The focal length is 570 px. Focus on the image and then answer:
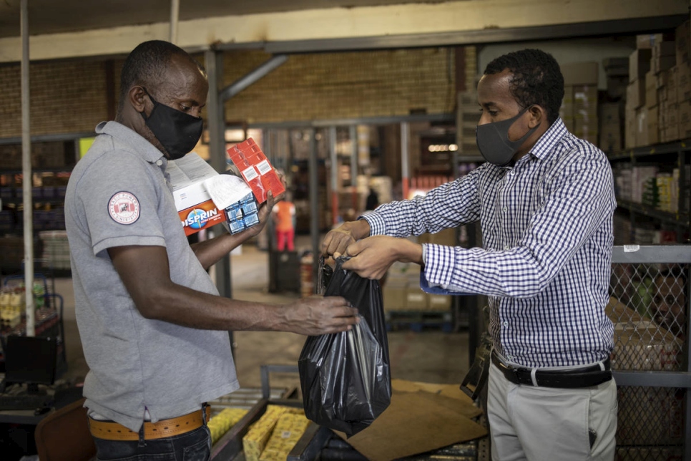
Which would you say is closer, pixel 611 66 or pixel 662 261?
pixel 662 261

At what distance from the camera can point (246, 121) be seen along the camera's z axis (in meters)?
8.27

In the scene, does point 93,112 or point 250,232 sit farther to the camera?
point 93,112

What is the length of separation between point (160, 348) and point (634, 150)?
196 inches

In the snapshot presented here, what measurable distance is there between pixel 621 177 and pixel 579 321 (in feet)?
16.2

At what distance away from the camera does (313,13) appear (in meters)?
5.00

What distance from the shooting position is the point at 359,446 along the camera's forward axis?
111 inches

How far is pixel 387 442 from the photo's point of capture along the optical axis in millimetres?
2820

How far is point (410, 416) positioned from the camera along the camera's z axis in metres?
3.05

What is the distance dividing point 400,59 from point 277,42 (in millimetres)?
3934

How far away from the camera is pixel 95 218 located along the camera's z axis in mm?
1499

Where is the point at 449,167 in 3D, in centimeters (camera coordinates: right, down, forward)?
(190, -114, 1045)

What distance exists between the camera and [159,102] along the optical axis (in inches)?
68.1

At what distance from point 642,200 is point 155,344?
4875 millimetres

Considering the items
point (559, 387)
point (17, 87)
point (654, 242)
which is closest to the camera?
point (559, 387)

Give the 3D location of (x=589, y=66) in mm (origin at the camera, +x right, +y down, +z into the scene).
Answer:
(2657, -1778, 6211)

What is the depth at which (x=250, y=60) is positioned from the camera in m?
9.29

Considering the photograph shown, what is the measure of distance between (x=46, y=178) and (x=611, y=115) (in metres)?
10.1

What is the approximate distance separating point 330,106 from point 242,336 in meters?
3.78

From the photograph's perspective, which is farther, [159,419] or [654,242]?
[654,242]

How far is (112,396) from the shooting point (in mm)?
1659

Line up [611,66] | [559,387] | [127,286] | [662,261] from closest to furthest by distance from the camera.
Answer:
1. [127,286]
2. [559,387]
3. [662,261]
4. [611,66]

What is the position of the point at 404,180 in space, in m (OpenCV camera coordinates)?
(1.04, -0.88, 10.08)
